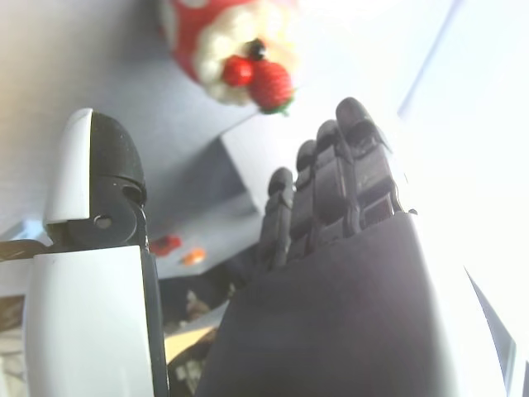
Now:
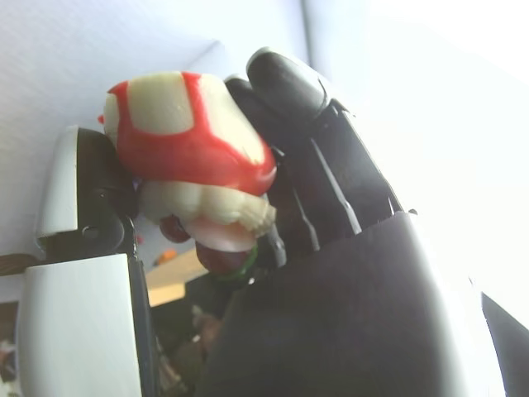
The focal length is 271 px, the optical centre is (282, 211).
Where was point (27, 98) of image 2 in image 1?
[137, 97]
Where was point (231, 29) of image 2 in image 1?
[367, 48]
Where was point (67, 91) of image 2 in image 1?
[182, 95]
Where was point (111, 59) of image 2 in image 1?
hidden
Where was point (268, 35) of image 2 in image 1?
[393, 60]
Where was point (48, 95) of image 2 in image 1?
[160, 97]
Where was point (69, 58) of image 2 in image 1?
hidden
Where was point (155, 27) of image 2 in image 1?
[302, 37]
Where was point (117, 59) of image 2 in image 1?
hidden
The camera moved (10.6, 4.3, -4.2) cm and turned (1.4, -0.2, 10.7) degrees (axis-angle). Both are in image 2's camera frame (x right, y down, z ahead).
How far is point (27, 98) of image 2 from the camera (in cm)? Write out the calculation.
Same point in image 1: (137, 97)
Lens distortion: too large to triangulate
Depth ~ 21.8 cm
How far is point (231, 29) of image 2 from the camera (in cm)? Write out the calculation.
Same point in image 1: (367, 48)
Lens distortion: small
Without the rotation = (367, 48) rotated by (-1.4, 0.2, -10.7) degrees = (336, 44)
Parallax in x = 336 - 231 = 105 px
Pixels from centre = 336 - 282 = 54 px
Depth = (focal length * move right - pixels from centre * move ahead) / parallax = (271 * 10.6 - 54 * (-4.2)) / 105 = (2872.6 - (-226.8)) / 105 = 3099.4 / 105 = 29.5 cm
